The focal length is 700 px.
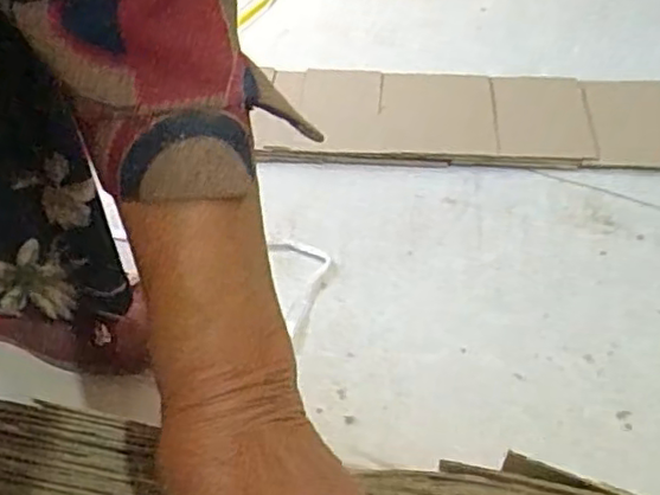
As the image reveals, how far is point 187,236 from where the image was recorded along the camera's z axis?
0.259 m

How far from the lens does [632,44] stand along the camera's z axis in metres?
0.775

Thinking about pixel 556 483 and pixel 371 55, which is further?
pixel 371 55

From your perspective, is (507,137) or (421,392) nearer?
(421,392)

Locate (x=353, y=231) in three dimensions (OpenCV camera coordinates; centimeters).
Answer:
(2.0, -1.4, 60.4)

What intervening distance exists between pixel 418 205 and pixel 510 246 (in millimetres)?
90

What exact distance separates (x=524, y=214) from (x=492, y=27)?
0.287m

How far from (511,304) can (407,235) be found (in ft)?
0.346

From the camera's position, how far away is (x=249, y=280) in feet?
0.877

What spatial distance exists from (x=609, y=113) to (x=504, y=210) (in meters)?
0.159

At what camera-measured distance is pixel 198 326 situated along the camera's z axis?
0.858 ft

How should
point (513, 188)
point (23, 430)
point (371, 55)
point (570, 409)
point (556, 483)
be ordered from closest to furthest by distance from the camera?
point (556, 483) < point (23, 430) < point (570, 409) < point (513, 188) < point (371, 55)

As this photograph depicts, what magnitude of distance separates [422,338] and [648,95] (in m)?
0.364

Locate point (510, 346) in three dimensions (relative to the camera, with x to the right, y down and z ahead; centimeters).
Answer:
(13.2, 7.3, 52.4)

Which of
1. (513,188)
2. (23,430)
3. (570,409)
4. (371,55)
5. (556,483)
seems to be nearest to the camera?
(556,483)

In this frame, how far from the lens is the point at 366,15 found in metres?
0.841

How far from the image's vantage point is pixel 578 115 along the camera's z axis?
665 mm

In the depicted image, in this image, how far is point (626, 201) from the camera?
614mm

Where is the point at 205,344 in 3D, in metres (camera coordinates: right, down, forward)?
(-0.046, 0.036, 0.261)

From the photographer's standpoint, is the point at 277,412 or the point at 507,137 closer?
the point at 277,412

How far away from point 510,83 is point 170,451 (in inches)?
22.17

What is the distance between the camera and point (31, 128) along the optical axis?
0.352m

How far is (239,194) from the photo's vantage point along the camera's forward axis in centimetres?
26.1
